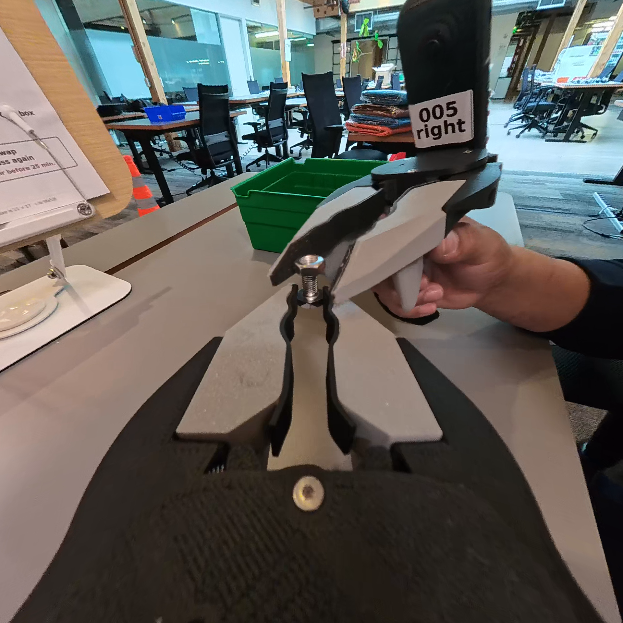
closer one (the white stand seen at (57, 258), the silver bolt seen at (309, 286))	the silver bolt
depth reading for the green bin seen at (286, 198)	35.9 cm
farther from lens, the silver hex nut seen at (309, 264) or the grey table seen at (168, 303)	the grey table
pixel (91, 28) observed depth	461.4 cm
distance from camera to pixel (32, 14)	24.4 cm
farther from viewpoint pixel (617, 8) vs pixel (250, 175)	pixel (617, 8)
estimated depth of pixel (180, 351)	28.6 cm
